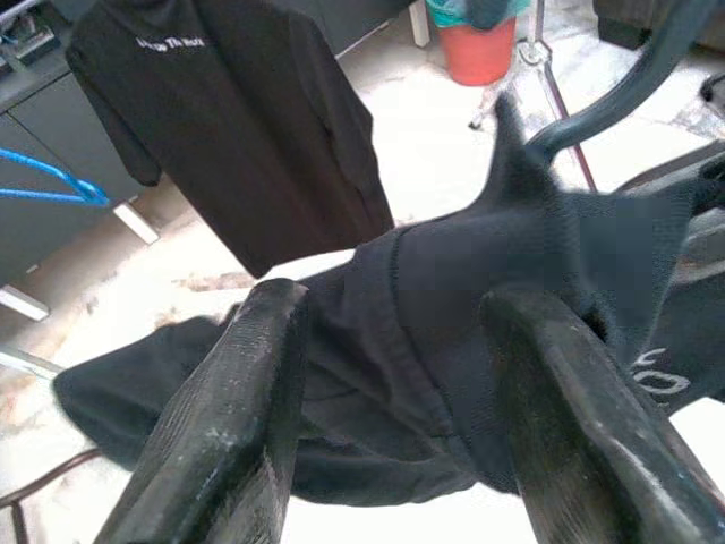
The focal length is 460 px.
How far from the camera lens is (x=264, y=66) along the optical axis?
1.801ft

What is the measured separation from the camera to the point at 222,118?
0.631m

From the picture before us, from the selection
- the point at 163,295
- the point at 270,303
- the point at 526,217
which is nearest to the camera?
the point at 270,303

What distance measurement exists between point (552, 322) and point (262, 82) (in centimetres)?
57.2

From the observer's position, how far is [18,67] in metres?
0.960

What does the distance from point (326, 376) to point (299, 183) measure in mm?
593

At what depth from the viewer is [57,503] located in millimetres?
999

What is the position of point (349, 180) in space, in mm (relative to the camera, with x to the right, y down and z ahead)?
(-26, -127, 639)

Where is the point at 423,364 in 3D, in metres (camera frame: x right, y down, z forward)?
(0.014, 0.024, 0.121)

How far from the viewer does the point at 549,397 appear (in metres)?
0.068

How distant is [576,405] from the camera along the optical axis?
61 mm

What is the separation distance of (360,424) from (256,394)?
0.089 metres

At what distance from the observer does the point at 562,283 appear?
10.1 cm

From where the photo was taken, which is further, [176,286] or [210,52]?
[176,286]

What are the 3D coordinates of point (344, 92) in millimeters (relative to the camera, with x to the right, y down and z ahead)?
(-28, -218, 553)

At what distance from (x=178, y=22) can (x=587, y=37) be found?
49.64 inches

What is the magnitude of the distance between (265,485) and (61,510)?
4.043ft

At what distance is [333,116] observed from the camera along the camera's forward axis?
0.562 meters

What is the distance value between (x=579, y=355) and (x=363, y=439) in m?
0.094

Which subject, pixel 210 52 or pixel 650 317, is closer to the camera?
pixel 650 317

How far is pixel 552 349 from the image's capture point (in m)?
0.070

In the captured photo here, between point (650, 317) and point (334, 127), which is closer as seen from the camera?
point (650, 317)

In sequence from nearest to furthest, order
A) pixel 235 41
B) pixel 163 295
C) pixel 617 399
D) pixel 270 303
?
pixel 617 399 → pixel 270 303 → pixel 235 41 → pixel 163 295
